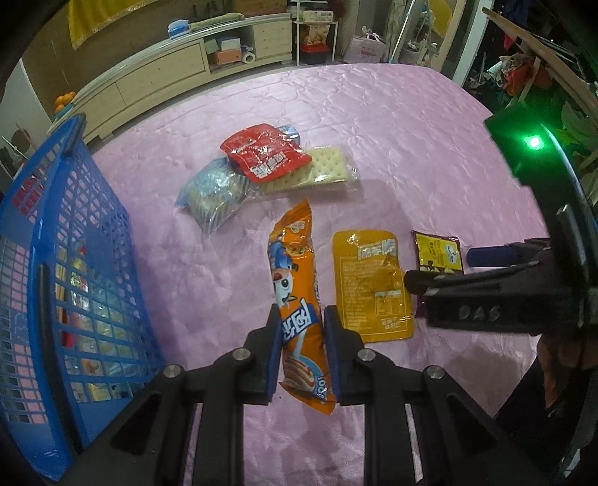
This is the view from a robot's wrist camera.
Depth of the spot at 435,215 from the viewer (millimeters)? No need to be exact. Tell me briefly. The spot at 435,215 sits about 197 millimeters away.
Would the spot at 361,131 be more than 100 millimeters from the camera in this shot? Yes
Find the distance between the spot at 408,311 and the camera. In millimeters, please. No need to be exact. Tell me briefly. About 155 millimeters from the camera.
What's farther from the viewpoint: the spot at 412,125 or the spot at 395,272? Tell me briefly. The spot at 412,125 sits farther back.
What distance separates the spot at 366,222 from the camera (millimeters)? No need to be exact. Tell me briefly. The camera is 190 millimeters from the spot at 366,222.
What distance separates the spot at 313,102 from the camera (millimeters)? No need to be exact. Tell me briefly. Roughly 270 millimeters.
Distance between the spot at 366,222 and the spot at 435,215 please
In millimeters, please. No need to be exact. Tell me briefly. approx 77 millimeters
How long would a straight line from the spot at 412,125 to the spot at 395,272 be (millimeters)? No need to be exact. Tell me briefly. My estimate is 226 millimeters.
